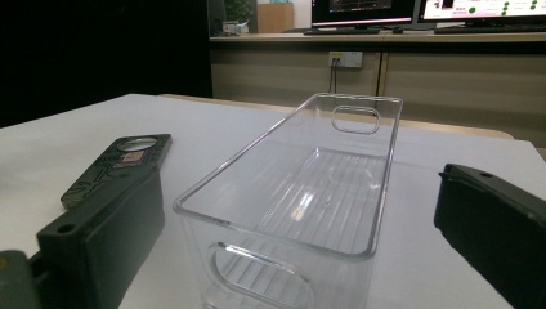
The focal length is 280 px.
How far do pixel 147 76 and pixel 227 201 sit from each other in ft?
4.976

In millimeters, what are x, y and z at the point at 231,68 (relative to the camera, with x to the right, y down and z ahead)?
(-266, -546, 1798)

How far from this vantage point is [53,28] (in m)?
1.048

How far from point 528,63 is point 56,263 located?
5.347 feet

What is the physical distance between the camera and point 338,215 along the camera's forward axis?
0.242 metres

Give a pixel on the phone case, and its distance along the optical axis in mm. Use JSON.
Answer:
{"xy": [119, 165], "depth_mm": 322}

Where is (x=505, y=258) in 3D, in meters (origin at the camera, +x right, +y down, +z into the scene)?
(0.054, 0.024, 0.064)

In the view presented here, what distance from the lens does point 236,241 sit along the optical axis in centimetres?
13.2

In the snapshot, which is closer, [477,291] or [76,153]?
[477,291]

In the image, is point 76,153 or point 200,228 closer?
point 200,228

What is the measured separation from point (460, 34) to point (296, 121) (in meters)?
1.424

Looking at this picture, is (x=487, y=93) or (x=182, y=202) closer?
(x=182, y=202)

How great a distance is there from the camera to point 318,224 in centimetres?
23.3

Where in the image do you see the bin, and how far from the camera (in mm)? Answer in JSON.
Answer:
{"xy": [296, 193], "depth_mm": 275}

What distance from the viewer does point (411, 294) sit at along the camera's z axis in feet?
0.565

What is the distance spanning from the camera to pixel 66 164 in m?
0.359

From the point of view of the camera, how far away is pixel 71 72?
109.3cm

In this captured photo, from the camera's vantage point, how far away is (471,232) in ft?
0.240

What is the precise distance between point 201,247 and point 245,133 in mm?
293
